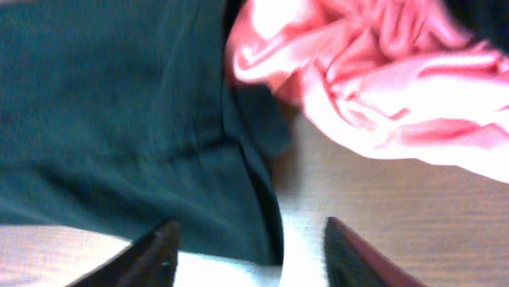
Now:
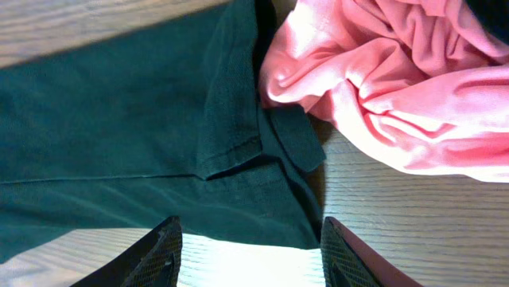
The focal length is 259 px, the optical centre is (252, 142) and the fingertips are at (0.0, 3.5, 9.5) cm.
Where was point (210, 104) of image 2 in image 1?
[169, 76]
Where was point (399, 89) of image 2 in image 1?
[366, 72]
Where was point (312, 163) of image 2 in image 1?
[278, 146]
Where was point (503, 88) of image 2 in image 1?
[463, 74]
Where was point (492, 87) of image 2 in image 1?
[453, 72]
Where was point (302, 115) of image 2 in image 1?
[269, 95]
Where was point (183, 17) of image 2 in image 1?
out of view
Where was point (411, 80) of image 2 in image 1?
[378, 63]
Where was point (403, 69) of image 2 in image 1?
[371, 52]
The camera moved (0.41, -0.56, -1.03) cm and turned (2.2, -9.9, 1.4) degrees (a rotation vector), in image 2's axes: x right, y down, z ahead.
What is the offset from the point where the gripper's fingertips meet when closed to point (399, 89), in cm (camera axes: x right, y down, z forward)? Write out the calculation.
In image 1: (366, 72)
Lens distortion: small
With the camera's turn undone = (366, 72) rotated by (-2.2, 9.9, -1.4) degrees = (421, 73)
Parallax in x = 421 - 399 = 22 px
Pixels from centre = 421 - 252 = 169 px
Depth = (focal length * move right - pixels from centre * move ahead) / parallax = (259 * 0.41 - 169 * (-1.03)) / 22 = (106.19 - (-174.07)) / 22 = 280.26 / 22 = 12.7 cm
Right of the camera = (x - centre x) * depth / focal length = (399 - 252) * 12.7 / 259 = 7.2 cm
Down from the camera = (y - centre y) * depth / focal length = (89 - 142) * 12.7 / 259 = -2.6 cm
Offset = (right, down, depth) - fingertips = (7.2, -2.6, 12.7) - (0.0, 3.5, 9.5) = (7.2, -6.1, 3.2) cm
Between the fingers? no
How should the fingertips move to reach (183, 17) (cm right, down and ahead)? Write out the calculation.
In image 1: out of view, so can't triangulate
Estimated depth ~ 18.4 cm
Right of the camera = (x - centre x) * depth / focal length = (183 - 252) * 18.4 / 259 = -4.9 cm
Down from the camera = (y - centre y) * depth / focal length = (17 - 142) * 18.4 / 259 = -8.9 cm
Offset = (right, down, depth) - fingertips = (-4.9, -8.9, 18.4) - (0.0, 3.5, 9.5) = (-4.9, -12.4, 8.9) cm
Between the fingers? no
